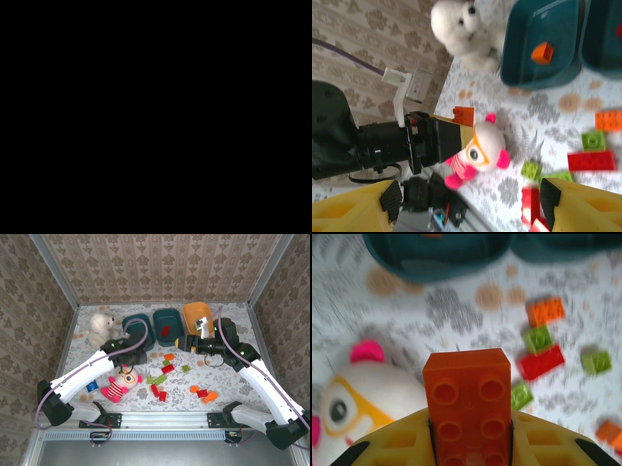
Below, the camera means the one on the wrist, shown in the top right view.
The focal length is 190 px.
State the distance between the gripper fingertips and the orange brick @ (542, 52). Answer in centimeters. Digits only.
38.9
